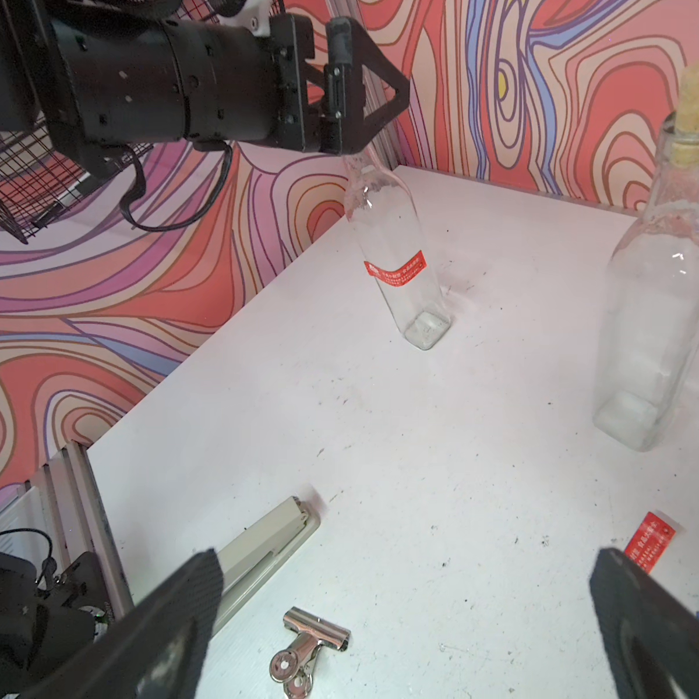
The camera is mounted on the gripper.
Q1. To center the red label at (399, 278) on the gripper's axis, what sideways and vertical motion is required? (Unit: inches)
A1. left 0.5in and down 1.3in

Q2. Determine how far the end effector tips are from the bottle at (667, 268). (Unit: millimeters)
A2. 210mm

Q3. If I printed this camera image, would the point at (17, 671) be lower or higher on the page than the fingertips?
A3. lower

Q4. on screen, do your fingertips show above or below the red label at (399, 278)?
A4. below

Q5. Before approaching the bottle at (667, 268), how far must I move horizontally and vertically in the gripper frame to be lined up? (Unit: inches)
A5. right 5.6in and up 1.1in

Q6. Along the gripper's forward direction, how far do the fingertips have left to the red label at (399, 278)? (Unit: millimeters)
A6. 335mm

